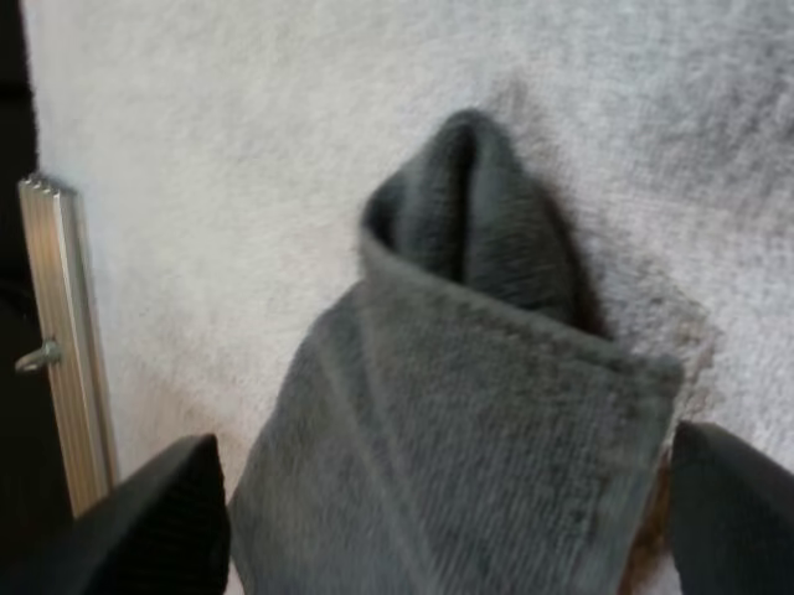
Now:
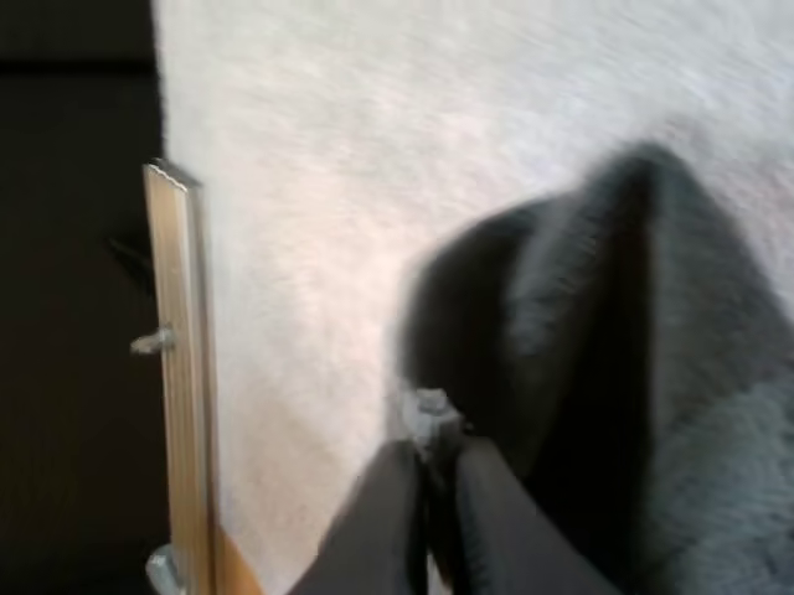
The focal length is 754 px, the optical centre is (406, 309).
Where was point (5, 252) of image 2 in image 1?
out of view
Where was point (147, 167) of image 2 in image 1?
[21, 184]
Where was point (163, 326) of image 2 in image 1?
[47, 340]
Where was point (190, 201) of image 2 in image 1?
[66, 210]
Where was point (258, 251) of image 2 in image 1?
[140, 248]
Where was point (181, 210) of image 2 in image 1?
[58, 220]
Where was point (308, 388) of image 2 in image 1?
[199, 376]
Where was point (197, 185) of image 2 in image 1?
[73, 193]
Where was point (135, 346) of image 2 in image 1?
[19, 364]
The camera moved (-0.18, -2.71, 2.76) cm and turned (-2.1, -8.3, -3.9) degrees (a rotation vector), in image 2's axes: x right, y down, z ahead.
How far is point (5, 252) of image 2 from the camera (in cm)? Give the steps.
Same point in image 1: out of view, so can't triangulate
Depth by eye ≈ 82.7 cm
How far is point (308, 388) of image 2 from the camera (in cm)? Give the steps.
Same point in image 1: (199, 376)
Lens distortion: small
Corrected for the turn = (199, 376) rotated by (2.1, 8.3, 3.9) degrees = (310, 337)
Parallax in y = 337 - 388 = -51 px
Pixels from centre = 337 - 309 = 28 px
Depth = (focal length × move down - pixels from centre × move ahead) / parallax = (754 × (-2.71) - 28 × 2.76) / (-51) = (-2043.34 - 77.28) / (-51) = -2120.62 / (-51) = 41.6 cm
